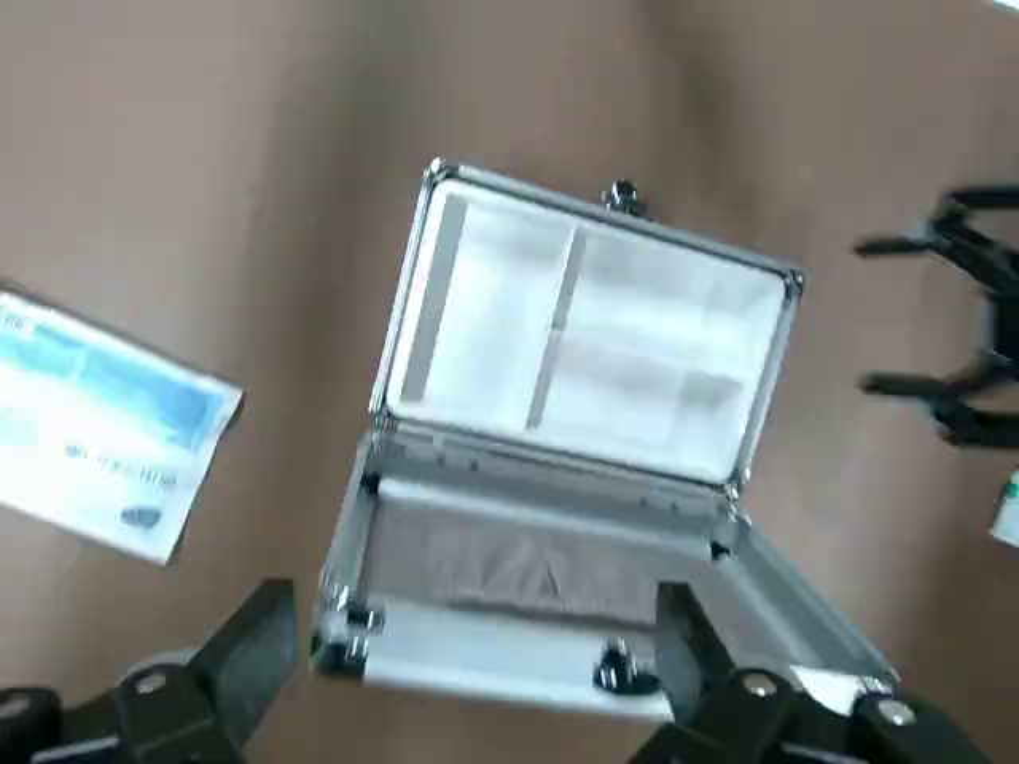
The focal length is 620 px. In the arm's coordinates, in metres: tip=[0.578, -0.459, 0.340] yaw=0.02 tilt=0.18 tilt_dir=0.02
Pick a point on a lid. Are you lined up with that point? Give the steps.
Lid: pixel (564, 325)
Going straight down, the gripper lands at: (436, 426)
Gap right in the image ≈ 0.085 m
Gap up in the image ≈ 0.060 m
Image right, in the arm's axes = (cos(yaw), sin(yaw)) = (cos(0.02), sin(0.02)) = (1.000, 0.020)
Image up, in the arm's axes = (-sin(yaw), cos(yaw)) = (-0.020, 1.000)
Move = gap right × image right + gap up × image up = 0.085 × (1.000, 0.020) + 0.060 × (-0.020, 1.000) = (0.084, 0.062) m
Target = tip + move = (0.578, -0.459) + (0.084, 0.062) = (0.662, -0.397) m
Length of the move = √(0.084² + 0.062²) = 0.104 m
Lined up (within 0.02 m)? 0.104 ≥ 0.02, so no
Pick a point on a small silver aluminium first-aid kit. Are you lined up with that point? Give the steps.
Small silver aluminium first-aid kit: pixel (578, 373)
Going straight down, the gripper lands at: (436, 426)
Gap right in the image ≈ 0.097 m
Gap up in the image ≈ 0.028 m
Image right, in the arm's axes = (cos(yaw), sin(yaw)) = (cos(0.02), sin(0.02)) = (1.000, 0.020)
Image up, in the arm's axes = (-sin(yaw), cos(yaw)) = (-0.020, 1.000)
Move = gap right × image right + gap up × image up = 0.097 × (1.000, 0.020) + 0.028 × (-0.020, 1.000) = (0.096, 0.030) m
Target = tip + move = (0.578, -0.459) + (0.096, 0.030) = (0.674, -0.429) m
Length of the move = √(0.096² + 0.030²) = 0.101 m
Lined up (within 0.02 m)? 0.101 ≥ 0.02, so no
